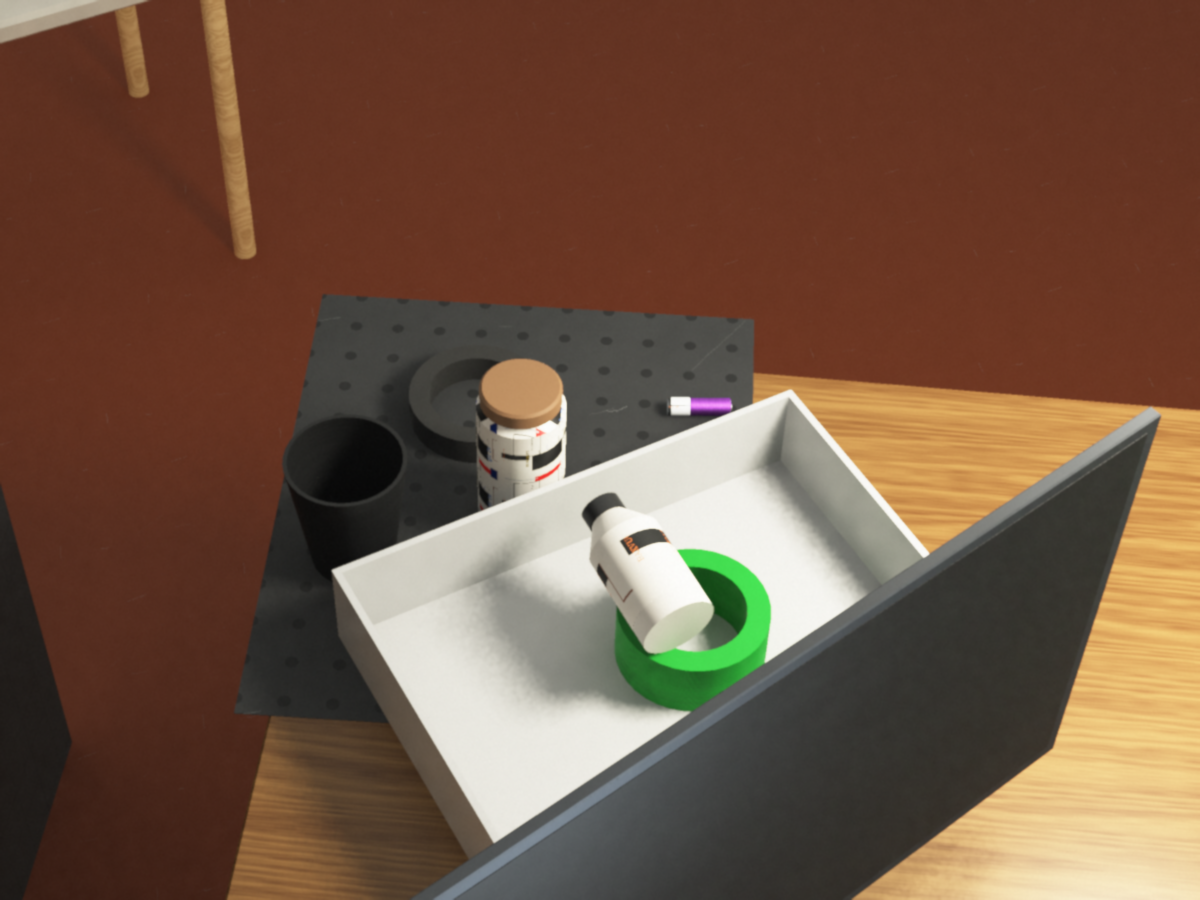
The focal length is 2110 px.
Prompt: How big is the bottle along its longest side?
Response: 0.12 meters

Prompt: What's the spatial distance between the cup near column 346, row 475 and the battery near column 699, row 406?
Response: 0.29 meters

Prompt: how big is the jar lengthwise
Response: 0.10 meters

Prompt: Confirm or deny: the jar is wider than 0.1 meters. (yes/no)
Response: No

Prompt: Please tell me the depth of the cup as seen from the camera.
Response: 1.56 meters

Prompt: How much distance lies between the bottle near column 645, row 575 and the jar near column 519, row 431, point to point?
Response: 0.15 meters

Prompt: How much is the width of the bottle?
Response: 0.05 meters

